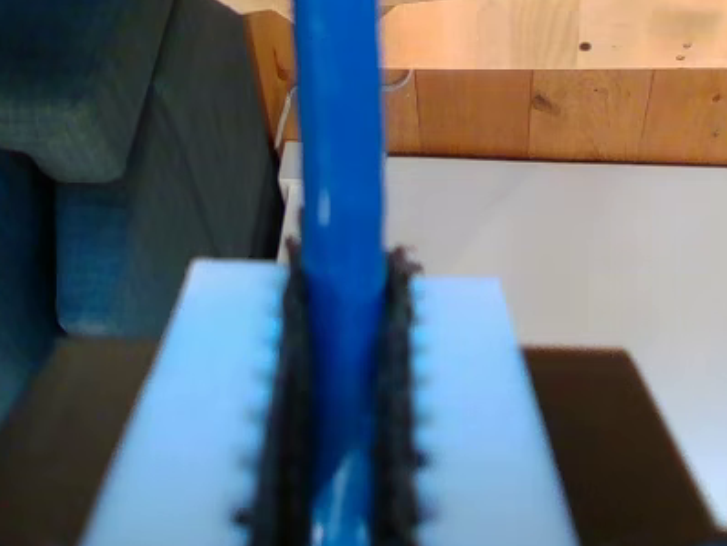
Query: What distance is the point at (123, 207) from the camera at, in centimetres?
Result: 118.2 centimetres
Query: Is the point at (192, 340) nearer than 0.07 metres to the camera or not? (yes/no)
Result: No
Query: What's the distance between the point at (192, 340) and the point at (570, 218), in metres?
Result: 1.913 metres
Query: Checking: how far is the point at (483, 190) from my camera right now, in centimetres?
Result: 204.2 centimetres
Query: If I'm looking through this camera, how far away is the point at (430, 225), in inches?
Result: 78.7 inches
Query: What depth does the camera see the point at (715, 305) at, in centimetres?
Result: 181.0 centimetres
